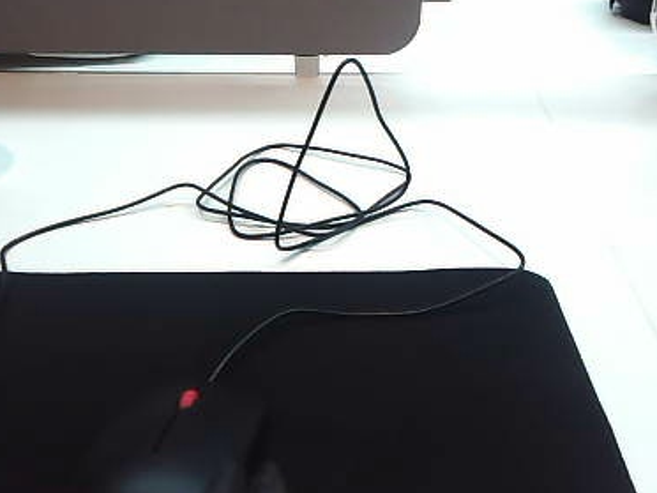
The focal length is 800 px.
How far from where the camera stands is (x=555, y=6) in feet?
3.034

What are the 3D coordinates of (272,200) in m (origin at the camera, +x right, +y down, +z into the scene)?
(-0.036, -0.030, 0.519)

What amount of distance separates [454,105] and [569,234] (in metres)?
0.215

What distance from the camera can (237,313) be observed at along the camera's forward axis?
40.8cm

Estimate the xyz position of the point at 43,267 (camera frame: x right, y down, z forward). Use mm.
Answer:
(-159, 12, 451)

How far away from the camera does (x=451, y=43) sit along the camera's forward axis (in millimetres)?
810

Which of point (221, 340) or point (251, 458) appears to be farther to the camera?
point (221, 340)

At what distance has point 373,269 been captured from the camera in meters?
0.447

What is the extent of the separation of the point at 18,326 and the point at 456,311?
0.712 feet

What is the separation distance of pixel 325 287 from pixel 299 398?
8.7 cm

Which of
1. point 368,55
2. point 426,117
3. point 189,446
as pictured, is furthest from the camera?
point 368,55

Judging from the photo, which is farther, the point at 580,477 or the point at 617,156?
the point at 617,156

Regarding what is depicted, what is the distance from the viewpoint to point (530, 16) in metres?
0.888

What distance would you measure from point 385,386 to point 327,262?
0.109 meters

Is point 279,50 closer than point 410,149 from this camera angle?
No

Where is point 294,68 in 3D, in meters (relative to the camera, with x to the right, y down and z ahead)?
(-0.032, -0.168, 0.744)

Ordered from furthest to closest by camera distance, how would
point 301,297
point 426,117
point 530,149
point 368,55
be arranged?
point 368,55, point 426,117, point 530,149, point 301,297

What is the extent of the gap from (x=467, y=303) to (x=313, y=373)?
0.313 feet

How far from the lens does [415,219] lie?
1.621 ft

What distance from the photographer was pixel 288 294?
1.388ft

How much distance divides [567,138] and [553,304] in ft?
0.740

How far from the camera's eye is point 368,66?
2.439 feet

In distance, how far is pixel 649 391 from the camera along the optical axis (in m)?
0.361
